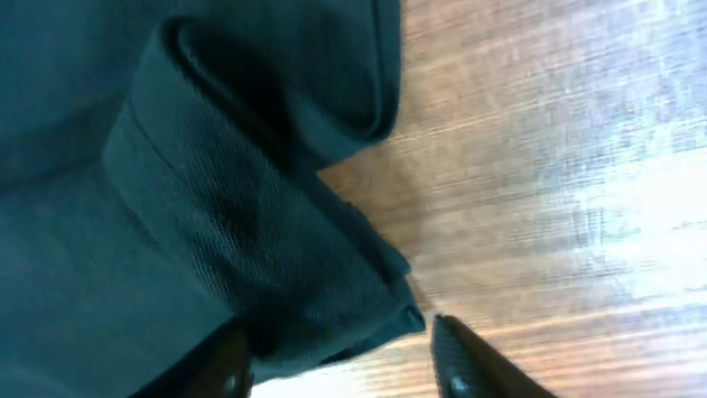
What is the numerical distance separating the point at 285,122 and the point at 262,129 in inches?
0.41

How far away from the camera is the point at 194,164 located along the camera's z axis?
82 mm

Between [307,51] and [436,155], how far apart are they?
0.047m

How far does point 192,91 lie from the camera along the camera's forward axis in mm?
80

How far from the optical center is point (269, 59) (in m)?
0.098

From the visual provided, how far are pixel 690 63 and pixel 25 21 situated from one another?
0.181 metres

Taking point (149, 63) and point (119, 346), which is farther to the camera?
point (119, 346)

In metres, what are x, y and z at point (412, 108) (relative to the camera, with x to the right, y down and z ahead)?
(0.017, -0.026, 0.103)

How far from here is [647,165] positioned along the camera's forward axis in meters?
0.102

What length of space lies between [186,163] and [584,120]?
0.103m

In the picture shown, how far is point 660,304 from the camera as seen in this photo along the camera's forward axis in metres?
0.120

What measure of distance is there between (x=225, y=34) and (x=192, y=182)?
0.137 ft

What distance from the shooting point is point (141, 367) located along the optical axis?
0.152 m

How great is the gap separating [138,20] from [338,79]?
0.191 ft

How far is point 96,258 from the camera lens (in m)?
0.127

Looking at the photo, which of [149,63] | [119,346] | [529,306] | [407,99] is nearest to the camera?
[149,63]

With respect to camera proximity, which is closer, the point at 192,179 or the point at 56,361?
the point at 192,179

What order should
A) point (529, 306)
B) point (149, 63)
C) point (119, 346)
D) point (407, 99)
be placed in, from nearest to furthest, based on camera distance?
point (149, 63) < point (407, 99) < point (529, 306) < point (119, 346)

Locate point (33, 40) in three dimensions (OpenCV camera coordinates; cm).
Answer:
(-9.3, -4.6, 10.3)

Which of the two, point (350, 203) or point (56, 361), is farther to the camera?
point (56, 361)

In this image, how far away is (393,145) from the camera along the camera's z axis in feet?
0.354

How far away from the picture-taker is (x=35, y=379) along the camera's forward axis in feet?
0.568

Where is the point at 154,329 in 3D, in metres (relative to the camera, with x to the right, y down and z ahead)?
(-0.077, 0.050, 0.139)
